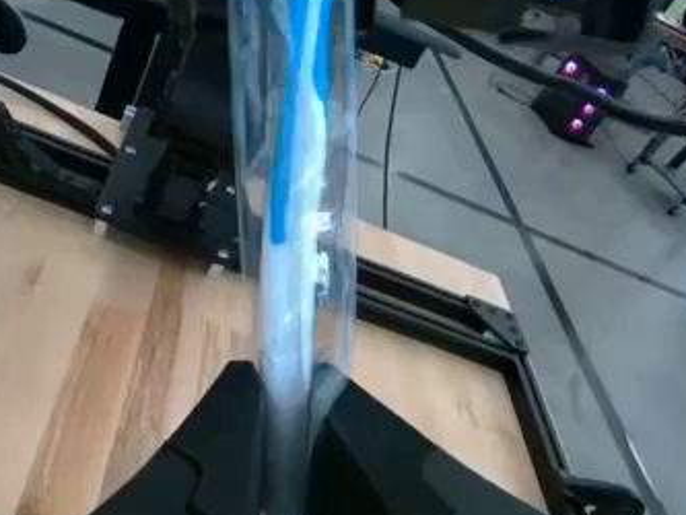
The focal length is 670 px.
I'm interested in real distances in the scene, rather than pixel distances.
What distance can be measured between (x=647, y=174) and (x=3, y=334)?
538.9 centimetres

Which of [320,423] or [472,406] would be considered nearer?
[320,423]

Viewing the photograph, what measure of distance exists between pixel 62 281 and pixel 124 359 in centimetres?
8.4

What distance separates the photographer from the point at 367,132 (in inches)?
134.69

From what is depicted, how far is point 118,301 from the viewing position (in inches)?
19.73

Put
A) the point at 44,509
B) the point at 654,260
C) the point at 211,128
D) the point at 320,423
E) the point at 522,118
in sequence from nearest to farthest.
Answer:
the point at 320,423
the point at 44,509
the point at 211,128
the point at 654,260
the point at 522,118

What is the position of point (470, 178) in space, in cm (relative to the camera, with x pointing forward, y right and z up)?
(360.6, 63.0, 40.4)

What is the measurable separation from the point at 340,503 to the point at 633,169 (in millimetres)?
5518

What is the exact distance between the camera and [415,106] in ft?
13.261

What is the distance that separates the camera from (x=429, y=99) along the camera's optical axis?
13.988ft

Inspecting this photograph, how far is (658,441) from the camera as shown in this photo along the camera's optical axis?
254.4cm

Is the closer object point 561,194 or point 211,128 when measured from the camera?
point 211,128

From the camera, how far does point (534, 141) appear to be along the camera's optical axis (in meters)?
4.639

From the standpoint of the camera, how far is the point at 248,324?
0.553m

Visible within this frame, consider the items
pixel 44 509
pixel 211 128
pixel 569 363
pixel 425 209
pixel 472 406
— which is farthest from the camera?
pixel 425 209

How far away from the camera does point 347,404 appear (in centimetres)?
8.8

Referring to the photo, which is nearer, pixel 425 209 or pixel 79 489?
pixel 79 489

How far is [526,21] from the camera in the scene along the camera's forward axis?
0.624ft

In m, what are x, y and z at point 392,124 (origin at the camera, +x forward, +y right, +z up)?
(3.643, 0.240, 0.699)

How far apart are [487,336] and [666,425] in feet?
7.441

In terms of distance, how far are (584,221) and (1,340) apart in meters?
3.816

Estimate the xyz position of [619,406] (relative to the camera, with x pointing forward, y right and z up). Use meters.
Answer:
(2.595, 0.971, -0.540)

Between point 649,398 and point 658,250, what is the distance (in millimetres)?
1572
